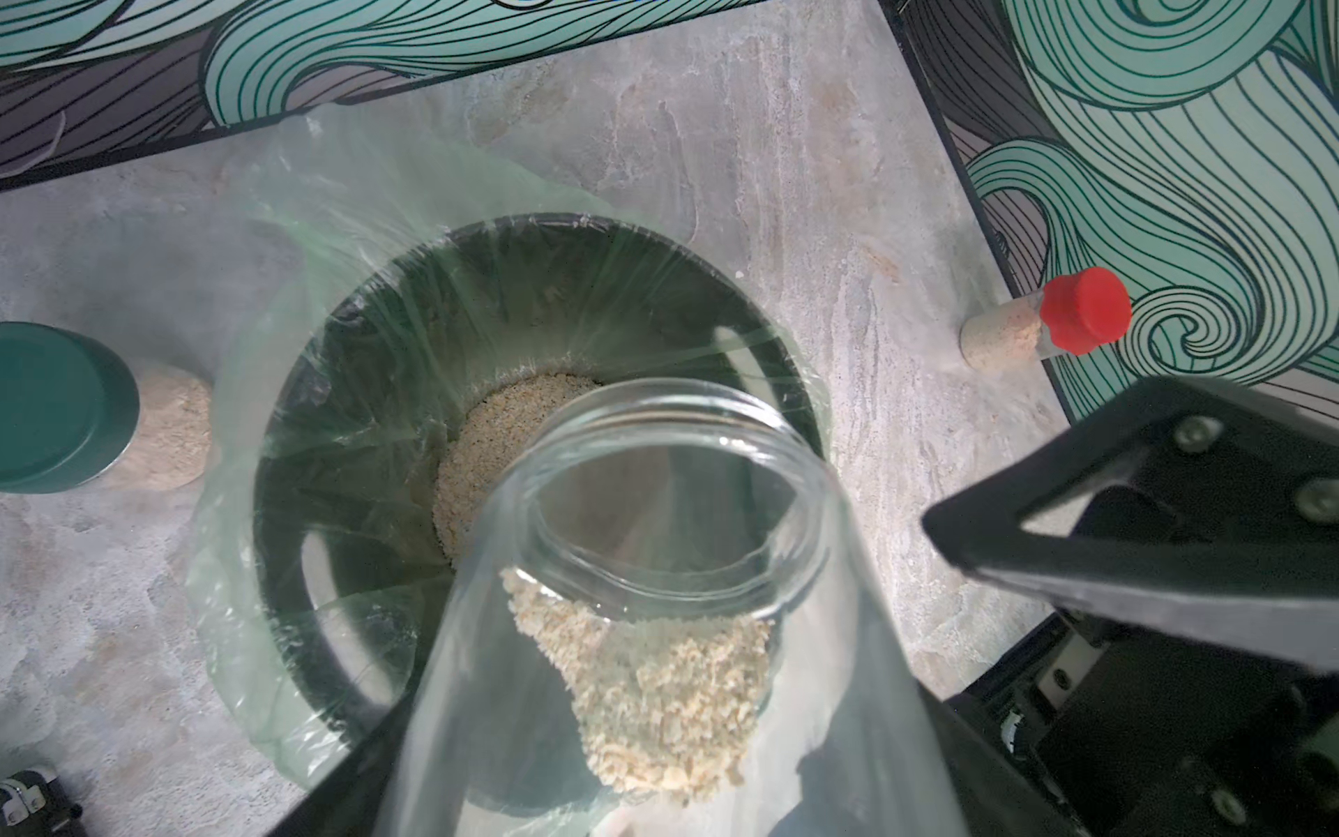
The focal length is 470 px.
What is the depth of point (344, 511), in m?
0.186
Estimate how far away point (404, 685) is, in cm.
16.6
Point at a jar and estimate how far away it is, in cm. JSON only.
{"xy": [1076, 315], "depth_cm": 41.4}
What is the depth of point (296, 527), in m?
0.160
